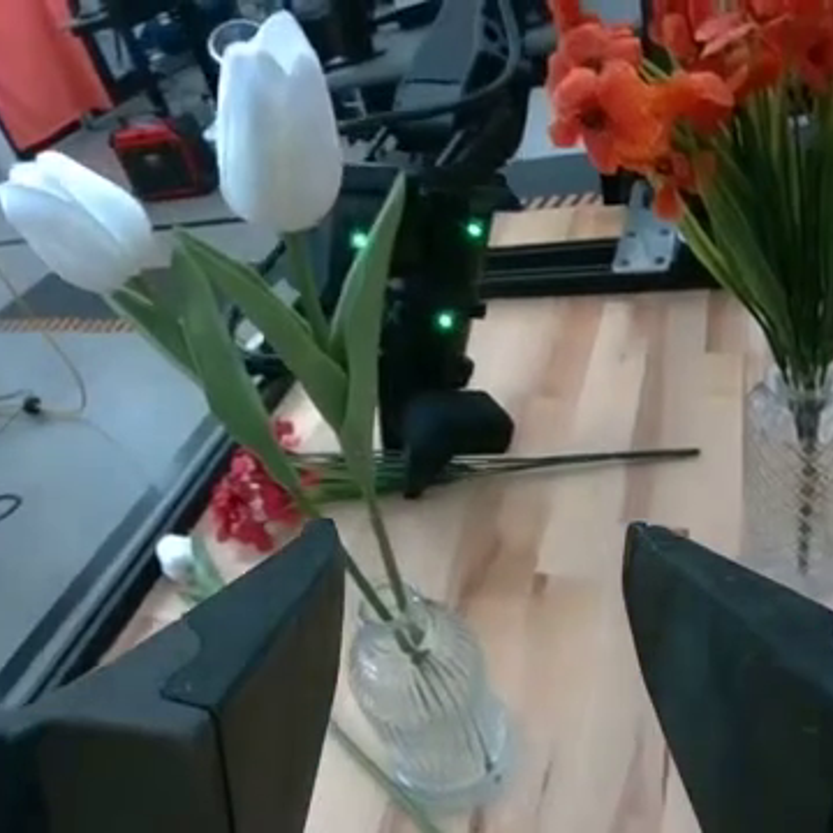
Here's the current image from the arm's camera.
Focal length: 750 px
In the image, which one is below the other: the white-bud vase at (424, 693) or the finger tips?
The white-bud vase at (424, 693)
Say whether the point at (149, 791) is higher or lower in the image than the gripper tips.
Lower
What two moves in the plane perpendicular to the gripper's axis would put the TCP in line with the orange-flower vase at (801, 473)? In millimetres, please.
Right 172 millimetres, down 89 millimetres
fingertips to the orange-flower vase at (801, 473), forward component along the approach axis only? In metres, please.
Approximately 0.232 metres
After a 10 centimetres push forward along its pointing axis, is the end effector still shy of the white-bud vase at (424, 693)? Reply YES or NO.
YES
